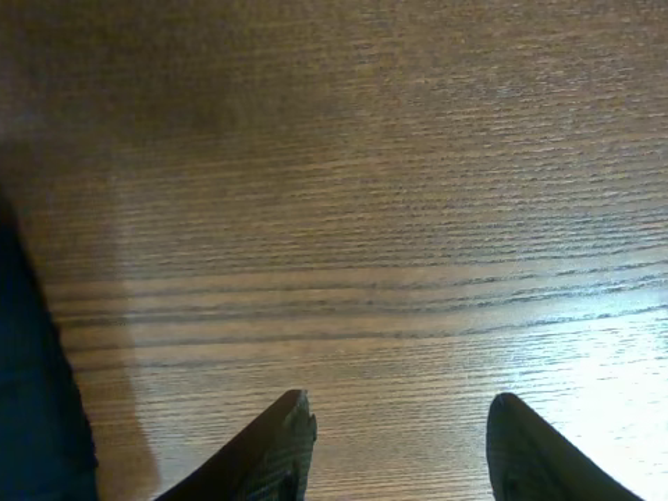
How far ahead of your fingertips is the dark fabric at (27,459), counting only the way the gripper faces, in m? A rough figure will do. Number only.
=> 0.05
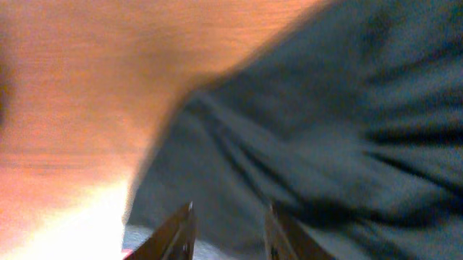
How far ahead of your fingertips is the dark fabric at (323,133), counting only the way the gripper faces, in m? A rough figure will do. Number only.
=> 0.15
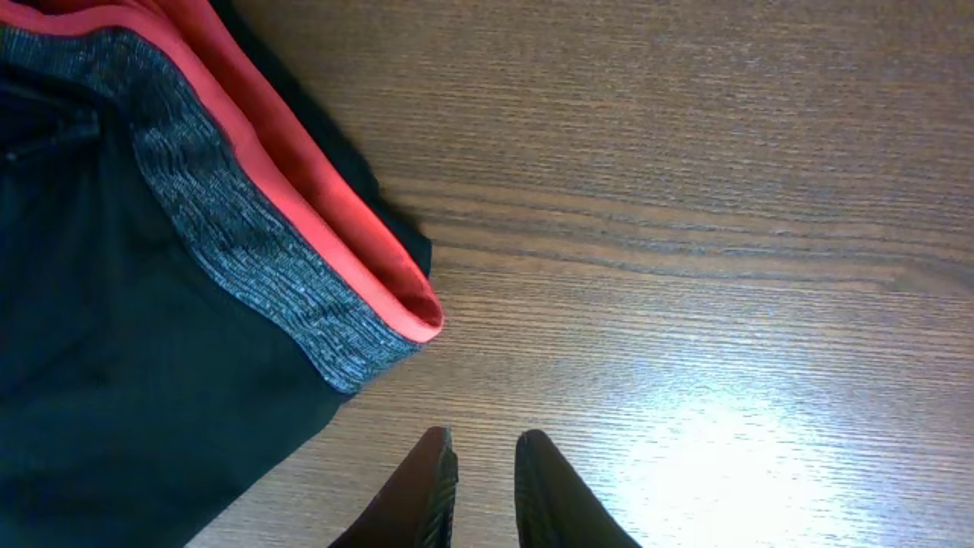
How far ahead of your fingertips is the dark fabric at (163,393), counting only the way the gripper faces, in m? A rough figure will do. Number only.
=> 0.11
